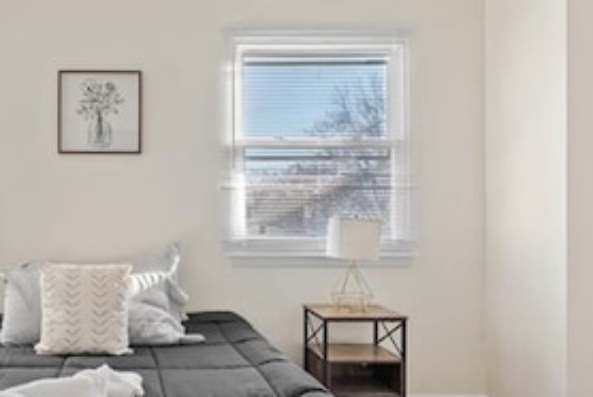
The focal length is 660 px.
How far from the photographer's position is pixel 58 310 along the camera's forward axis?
270 centimetres

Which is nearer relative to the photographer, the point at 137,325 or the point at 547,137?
the point at 137,325

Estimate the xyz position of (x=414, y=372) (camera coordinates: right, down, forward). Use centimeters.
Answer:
(66, 102, 404)

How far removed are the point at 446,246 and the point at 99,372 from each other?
261cm

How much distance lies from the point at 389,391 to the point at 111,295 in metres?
1.64

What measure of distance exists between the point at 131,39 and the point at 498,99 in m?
2.11

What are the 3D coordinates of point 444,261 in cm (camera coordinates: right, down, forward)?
(83, 37, 410)

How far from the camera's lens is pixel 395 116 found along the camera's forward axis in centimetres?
409

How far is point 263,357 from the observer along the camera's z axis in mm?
2617

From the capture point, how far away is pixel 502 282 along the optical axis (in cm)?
399

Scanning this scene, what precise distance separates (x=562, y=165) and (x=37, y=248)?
9.06ft

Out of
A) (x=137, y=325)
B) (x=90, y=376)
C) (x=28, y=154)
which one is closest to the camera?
(x=90, y=376)

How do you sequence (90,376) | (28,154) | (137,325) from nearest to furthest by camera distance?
(90,376) < (137,325) < (28,154)

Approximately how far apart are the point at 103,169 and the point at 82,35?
0.79 metres

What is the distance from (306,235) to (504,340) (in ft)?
4.02

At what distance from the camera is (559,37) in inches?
140

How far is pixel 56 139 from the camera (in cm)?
363

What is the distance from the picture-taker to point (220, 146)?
384 cm

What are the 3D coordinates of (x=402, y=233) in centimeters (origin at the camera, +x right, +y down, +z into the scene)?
(58, 21, 406)

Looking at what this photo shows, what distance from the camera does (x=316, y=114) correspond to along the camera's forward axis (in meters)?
4.01

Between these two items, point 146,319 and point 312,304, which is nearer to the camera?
point 146,319

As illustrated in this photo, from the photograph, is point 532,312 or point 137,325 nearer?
point 137,325

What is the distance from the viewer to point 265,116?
3.94m
